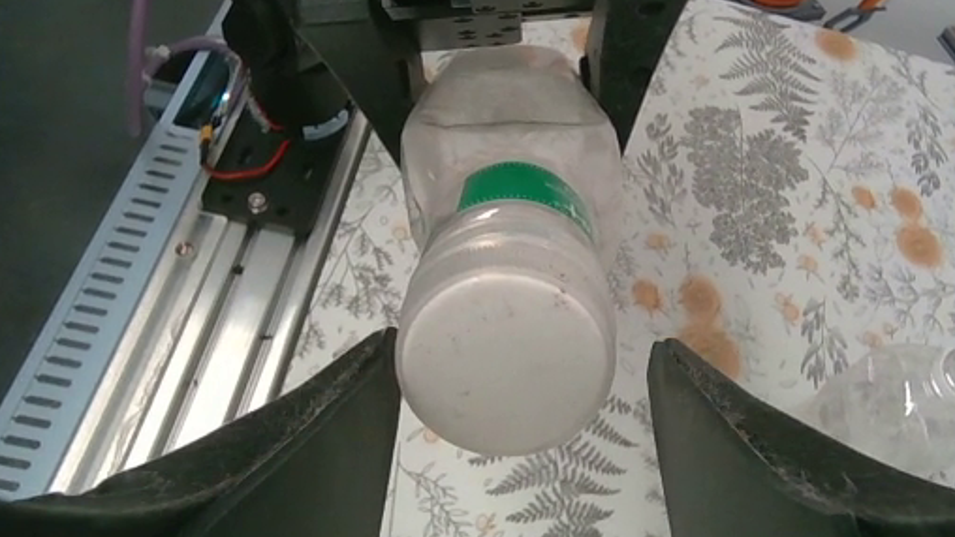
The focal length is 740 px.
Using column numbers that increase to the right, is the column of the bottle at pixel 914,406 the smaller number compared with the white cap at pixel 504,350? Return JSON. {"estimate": "no"}
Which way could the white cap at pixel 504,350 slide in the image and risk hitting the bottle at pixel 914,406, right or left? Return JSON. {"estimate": "right"}
